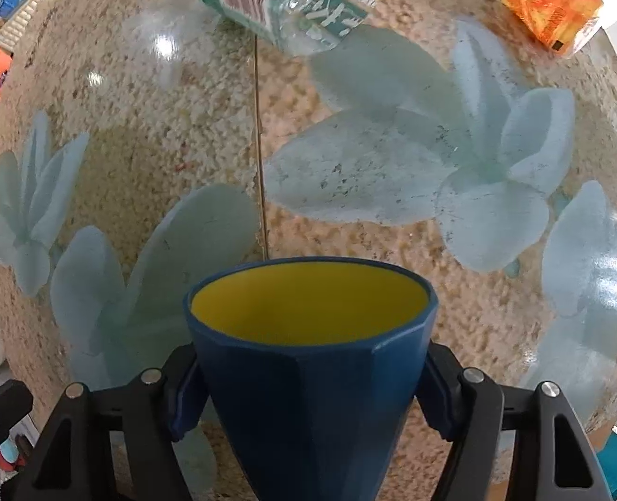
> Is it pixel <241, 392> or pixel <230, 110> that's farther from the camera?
pixel <230, 110>
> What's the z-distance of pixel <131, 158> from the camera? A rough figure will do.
13 centimeters
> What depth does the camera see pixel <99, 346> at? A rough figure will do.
15 centimeters
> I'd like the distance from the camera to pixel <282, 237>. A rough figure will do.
13 centimeters
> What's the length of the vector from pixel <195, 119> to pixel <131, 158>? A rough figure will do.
4 centimeters
